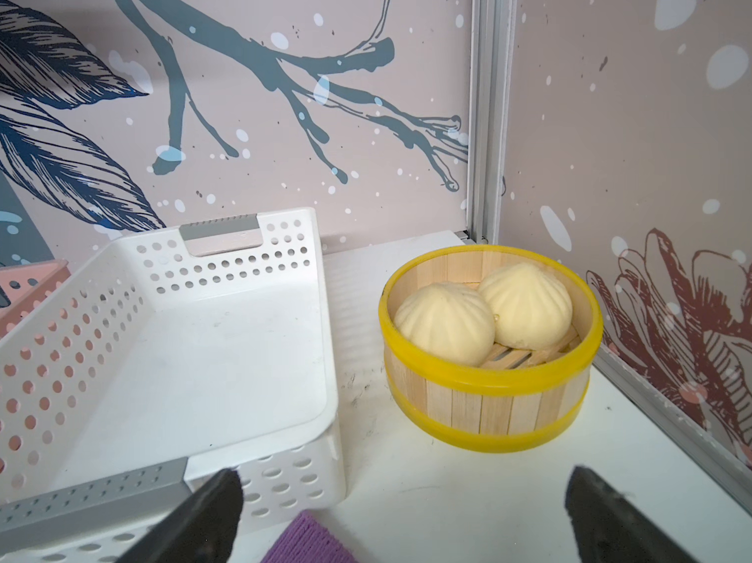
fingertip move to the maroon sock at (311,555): left: 49mm, down: 105mm, forward: 37mm
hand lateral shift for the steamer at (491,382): right: 50mm
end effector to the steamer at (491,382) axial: 88mm
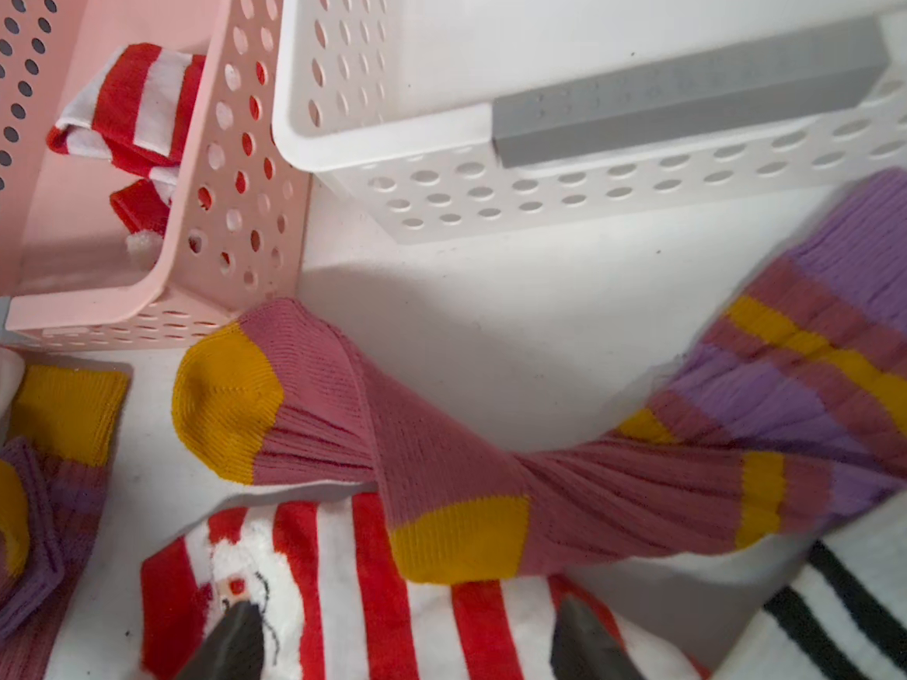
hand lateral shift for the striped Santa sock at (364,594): left: 14mm
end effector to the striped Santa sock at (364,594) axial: 56mm
